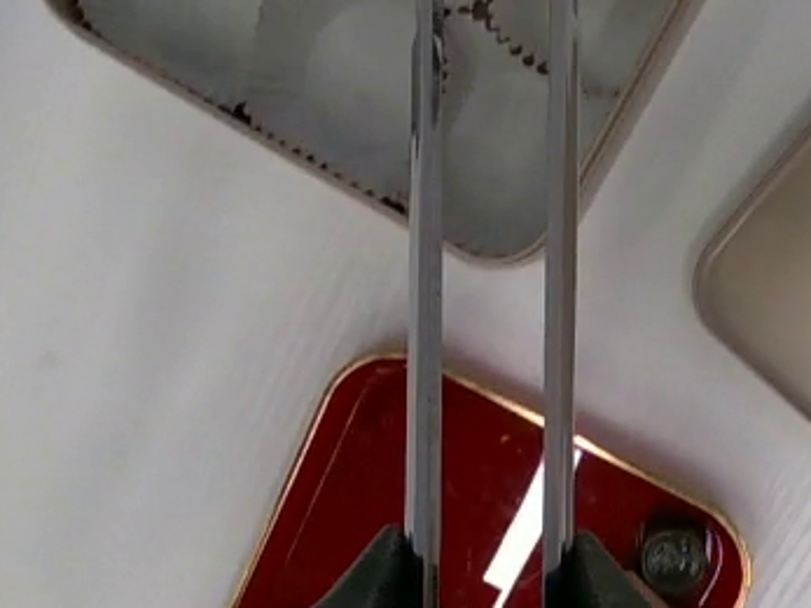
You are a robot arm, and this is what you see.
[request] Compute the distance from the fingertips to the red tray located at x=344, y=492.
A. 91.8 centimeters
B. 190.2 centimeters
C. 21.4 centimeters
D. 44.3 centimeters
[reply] C
